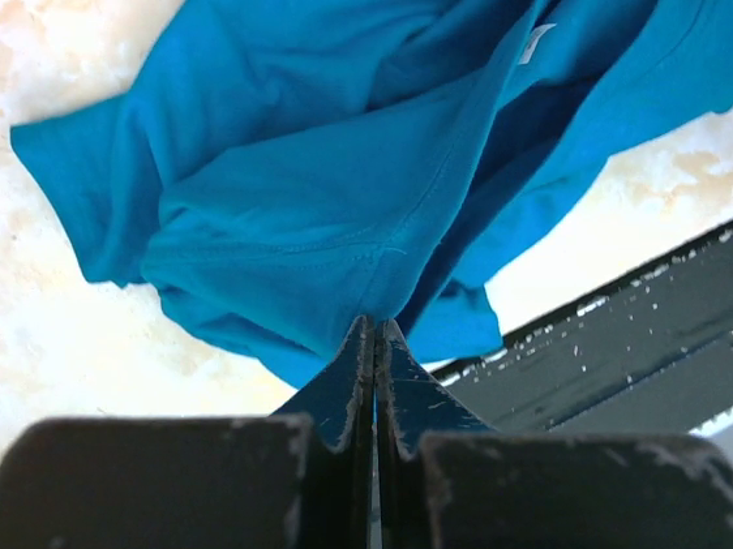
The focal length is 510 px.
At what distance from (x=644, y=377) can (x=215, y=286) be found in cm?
26.7

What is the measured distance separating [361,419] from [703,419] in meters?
0.34

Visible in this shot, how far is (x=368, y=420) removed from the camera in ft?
0.28

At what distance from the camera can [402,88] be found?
0.24 m

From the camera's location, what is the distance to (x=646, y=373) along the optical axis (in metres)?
0.32

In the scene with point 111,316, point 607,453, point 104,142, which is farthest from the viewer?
point 111,316

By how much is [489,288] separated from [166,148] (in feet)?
0.60

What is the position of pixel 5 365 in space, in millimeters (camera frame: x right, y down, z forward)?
(-182, 46, 257)

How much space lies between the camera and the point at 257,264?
0.20 meters

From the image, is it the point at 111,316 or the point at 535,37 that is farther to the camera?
the point at 111,316

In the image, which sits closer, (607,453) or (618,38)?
(607,453)

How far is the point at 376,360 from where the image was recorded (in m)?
0.11

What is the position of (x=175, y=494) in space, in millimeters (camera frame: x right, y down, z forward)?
(-12, 14, 33)

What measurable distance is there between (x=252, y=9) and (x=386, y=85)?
0.07 m

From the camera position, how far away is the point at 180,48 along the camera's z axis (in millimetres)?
204

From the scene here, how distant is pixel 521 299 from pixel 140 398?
217 millimetres

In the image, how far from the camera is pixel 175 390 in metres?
0.27

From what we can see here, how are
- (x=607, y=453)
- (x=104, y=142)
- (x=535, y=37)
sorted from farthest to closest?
(x=104, y=142)
(x=535, y=37)
(x=607, y=453)

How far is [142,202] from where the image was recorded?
0.22m

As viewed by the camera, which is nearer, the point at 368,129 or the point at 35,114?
the point at 368,129

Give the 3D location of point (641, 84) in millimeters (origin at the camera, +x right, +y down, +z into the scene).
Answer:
(115, -80, 209)

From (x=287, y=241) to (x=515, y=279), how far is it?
0.486 feet

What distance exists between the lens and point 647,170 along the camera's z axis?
285 mm
